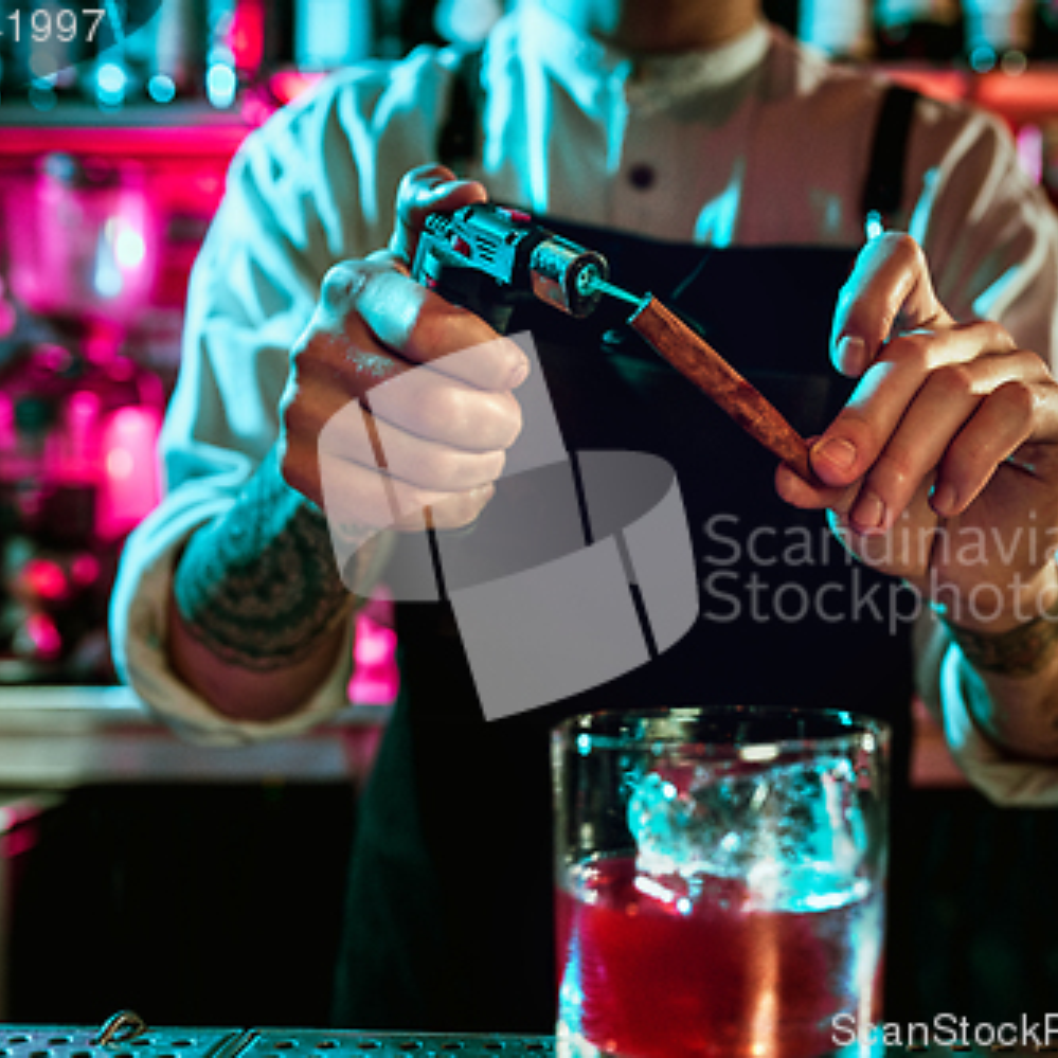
[request] how wide would u say the dark apron bib is
(Unit: mm) A rough figure will do. Answer in JSON.
[reply] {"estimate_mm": 277}
